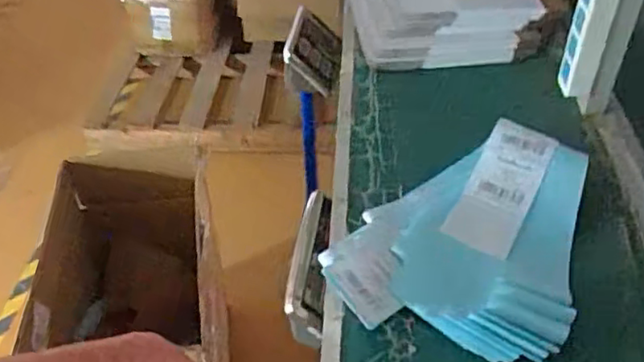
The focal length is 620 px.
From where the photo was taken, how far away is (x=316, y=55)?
140.7 centimetres

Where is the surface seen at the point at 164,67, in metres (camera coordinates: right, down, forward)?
(-0.585, -0.424, 2.227)

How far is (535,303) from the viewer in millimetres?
704

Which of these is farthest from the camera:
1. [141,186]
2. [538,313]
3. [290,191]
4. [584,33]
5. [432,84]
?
[290,191]

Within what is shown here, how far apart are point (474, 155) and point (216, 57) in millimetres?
1519

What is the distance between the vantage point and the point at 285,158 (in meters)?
2.043

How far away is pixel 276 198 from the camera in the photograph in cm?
207.7

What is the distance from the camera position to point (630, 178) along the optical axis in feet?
2.948

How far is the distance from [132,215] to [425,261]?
847mm

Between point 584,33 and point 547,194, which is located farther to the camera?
point 584,33

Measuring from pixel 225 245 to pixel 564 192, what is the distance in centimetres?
143.7

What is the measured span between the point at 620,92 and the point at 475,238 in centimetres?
36.4

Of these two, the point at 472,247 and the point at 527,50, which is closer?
the point at 472,247

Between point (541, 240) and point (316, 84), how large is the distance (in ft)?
2.130

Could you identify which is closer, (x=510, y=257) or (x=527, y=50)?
(x=510, y=257)

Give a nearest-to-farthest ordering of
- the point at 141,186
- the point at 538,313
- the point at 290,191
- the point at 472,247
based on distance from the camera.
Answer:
the point at 538,313 → the point at 472,247 → the point at 141,186 → the point at 290,191

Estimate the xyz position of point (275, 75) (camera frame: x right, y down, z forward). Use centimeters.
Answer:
(-17.4, -38.9, 225.7)

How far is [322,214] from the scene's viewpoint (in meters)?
0.931

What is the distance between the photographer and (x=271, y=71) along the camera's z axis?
225.0cm

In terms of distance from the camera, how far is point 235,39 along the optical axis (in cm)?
228.1

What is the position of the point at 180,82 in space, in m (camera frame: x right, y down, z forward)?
(-0.522, -0.364, 2.221)

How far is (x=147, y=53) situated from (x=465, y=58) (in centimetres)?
145.4

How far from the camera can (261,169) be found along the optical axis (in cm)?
206.5
